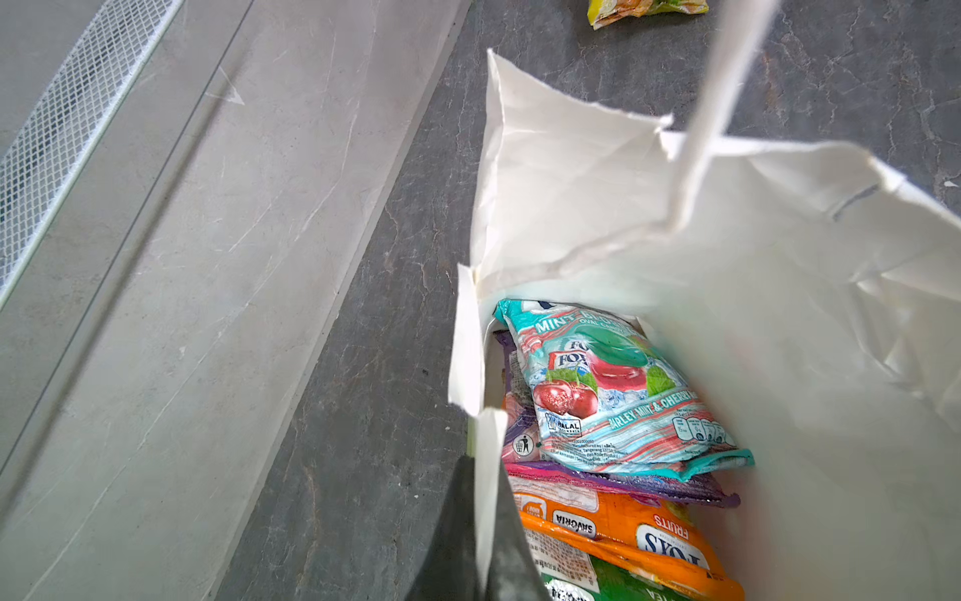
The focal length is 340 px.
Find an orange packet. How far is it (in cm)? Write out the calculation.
Pixel: (635, 531)
Edges: (615, 564), (644, 495)
Size in pixels = sqrt((644 - 615)**2 + (564 - 495)**2) = 75 px
Physical size ~ 3.7 cm
Distance from the camera = focal length * physical size / size in pixels = 340 * 3.7 / 75 = 16.8 cm
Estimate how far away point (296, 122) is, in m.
0.408
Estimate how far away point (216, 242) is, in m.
0.370
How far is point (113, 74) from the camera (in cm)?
21.6
